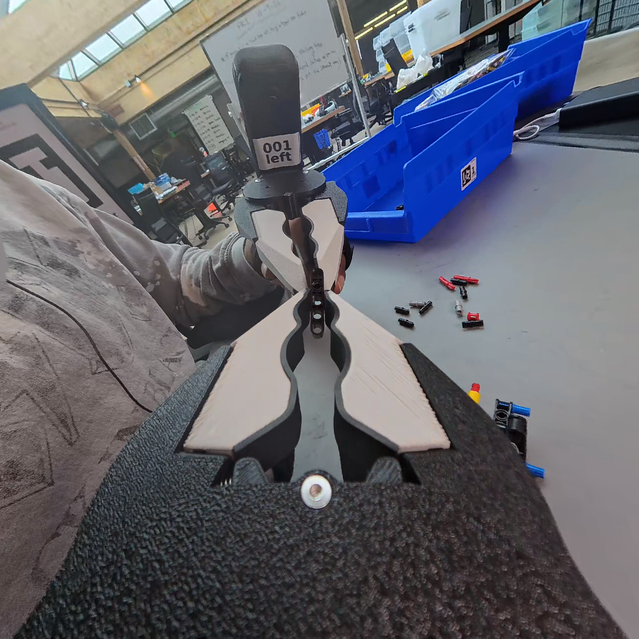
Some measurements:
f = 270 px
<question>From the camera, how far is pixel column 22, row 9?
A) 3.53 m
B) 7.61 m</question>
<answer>A)</answer>
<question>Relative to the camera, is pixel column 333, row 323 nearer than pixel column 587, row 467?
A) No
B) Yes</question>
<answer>B)</answer>
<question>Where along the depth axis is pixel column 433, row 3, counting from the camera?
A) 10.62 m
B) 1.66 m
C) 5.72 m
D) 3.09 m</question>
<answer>D)</answer>
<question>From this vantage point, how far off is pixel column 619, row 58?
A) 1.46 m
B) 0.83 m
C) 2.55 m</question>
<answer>C)</answer>
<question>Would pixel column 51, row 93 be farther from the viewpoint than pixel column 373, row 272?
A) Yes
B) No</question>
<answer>A)</answer>
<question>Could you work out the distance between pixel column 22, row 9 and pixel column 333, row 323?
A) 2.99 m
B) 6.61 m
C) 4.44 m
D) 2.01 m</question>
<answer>B)</answer>
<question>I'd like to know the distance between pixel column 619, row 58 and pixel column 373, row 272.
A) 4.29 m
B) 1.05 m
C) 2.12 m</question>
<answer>A)</answer>
